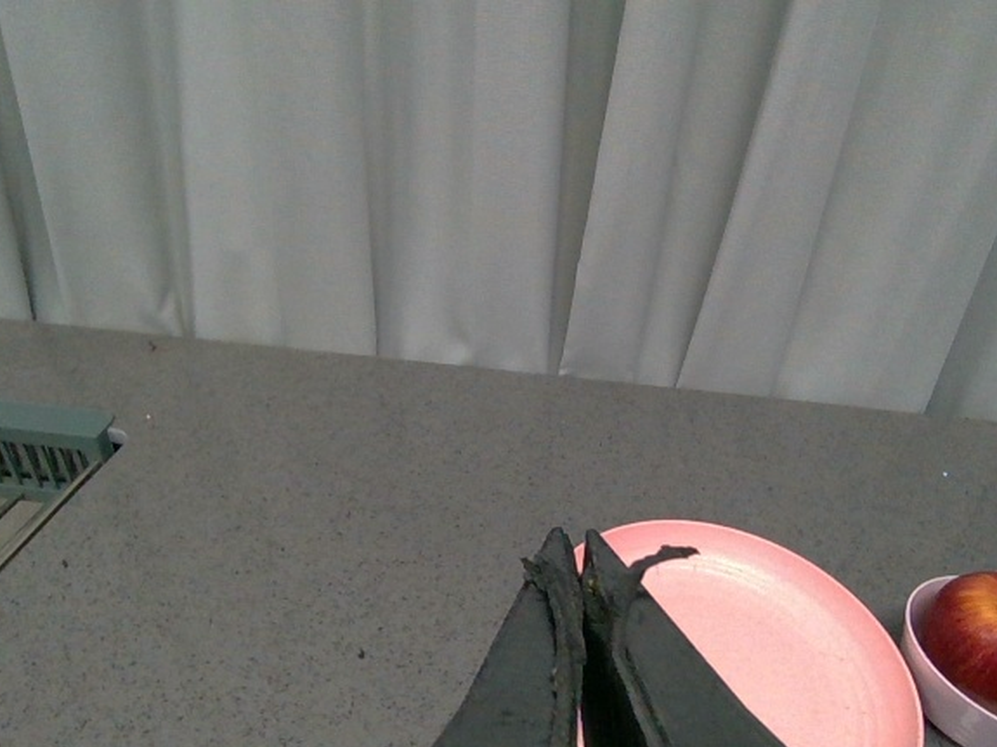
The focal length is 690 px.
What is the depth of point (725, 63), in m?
0.57
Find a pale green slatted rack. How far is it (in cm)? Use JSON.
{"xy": [18, 458], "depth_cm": 63.1}
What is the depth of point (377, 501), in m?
0.55
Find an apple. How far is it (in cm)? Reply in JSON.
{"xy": [989, 633], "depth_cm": 39.1}
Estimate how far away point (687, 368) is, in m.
0.72
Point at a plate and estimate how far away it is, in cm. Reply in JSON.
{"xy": [796, 645], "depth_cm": 44.7}
